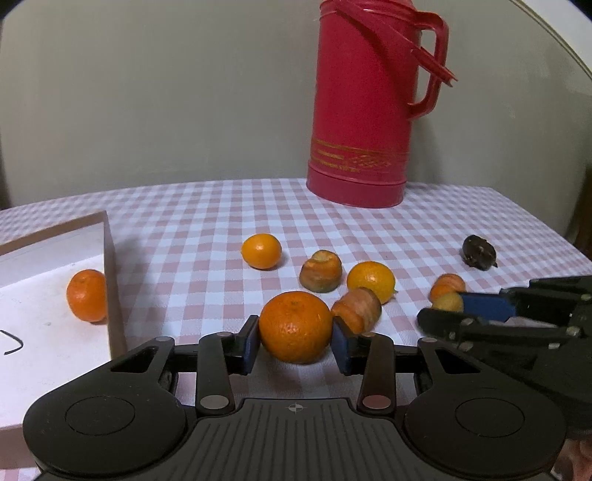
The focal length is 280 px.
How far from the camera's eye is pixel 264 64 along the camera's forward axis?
1.213ft

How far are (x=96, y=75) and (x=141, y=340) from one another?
47.1cm

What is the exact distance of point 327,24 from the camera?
26.6 centimetres

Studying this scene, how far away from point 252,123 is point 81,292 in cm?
37.6

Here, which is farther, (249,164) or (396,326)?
(249,164)

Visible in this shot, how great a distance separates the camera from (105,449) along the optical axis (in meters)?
0.04

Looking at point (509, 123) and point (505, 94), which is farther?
point (509, 123)

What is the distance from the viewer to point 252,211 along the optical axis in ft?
1.10

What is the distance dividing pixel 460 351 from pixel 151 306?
0.20 meters

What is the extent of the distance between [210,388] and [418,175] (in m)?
0.56

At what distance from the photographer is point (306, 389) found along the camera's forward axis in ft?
0.47

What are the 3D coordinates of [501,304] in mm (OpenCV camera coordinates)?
(137, 33, 145)

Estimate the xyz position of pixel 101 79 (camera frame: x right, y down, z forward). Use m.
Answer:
(-0.338, -0.306, 0.317)

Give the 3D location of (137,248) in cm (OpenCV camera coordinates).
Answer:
(-16.4, -0.7, 25.2)

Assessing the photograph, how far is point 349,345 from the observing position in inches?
4.17

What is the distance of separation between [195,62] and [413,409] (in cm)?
49.3

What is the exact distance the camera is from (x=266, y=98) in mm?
402

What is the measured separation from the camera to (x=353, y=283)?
19.5cm

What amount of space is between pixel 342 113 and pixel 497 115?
0.46 metres

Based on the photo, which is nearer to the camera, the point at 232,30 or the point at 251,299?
the point at 251,299

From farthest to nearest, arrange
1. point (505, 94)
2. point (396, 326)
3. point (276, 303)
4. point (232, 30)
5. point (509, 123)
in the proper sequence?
point (509, 123), point (505, 94), point (232, 30), point (396, 326), point (276, 303)

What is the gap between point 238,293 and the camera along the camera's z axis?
0.21 m

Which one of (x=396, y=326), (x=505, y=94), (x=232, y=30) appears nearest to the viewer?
(x=396, y=326)
